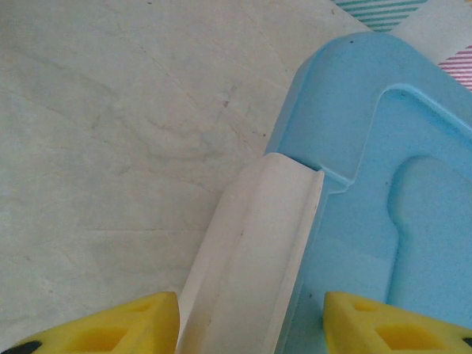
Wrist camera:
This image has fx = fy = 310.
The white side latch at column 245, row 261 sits 1.5 centimeters from the gripper's fingertips.
